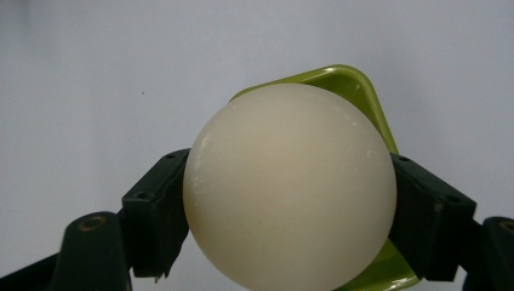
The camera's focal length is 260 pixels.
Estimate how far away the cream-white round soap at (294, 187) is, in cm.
7.7
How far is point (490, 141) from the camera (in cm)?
18.1
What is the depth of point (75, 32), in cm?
21.7
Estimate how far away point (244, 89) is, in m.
0.198
